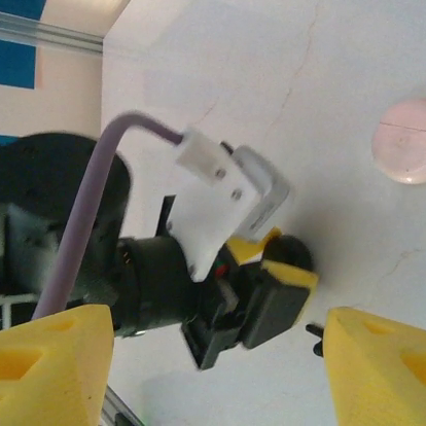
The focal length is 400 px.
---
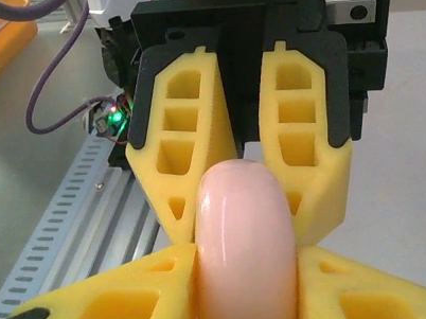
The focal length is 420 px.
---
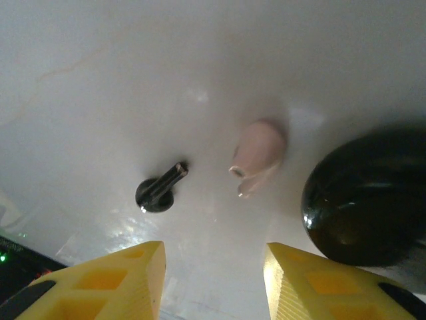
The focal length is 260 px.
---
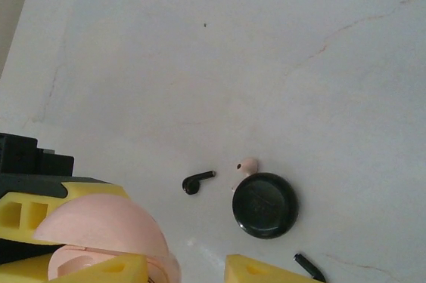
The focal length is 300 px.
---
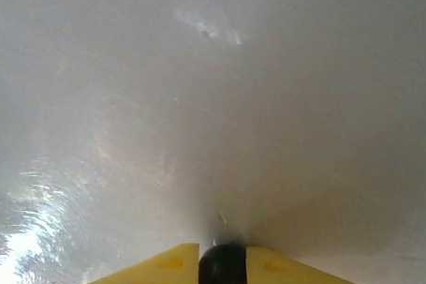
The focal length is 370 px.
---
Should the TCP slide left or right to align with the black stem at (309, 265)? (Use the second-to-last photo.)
right
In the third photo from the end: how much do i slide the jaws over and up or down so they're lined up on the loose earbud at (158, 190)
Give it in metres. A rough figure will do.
left: 0.02 / up: 0.01
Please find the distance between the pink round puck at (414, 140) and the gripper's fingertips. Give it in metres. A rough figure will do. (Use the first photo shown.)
0.18
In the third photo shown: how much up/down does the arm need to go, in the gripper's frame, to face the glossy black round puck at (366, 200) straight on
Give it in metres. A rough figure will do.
up: 0.04
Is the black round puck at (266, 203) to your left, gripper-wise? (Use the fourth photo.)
No.
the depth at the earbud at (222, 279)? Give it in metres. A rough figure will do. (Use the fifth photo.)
0.09
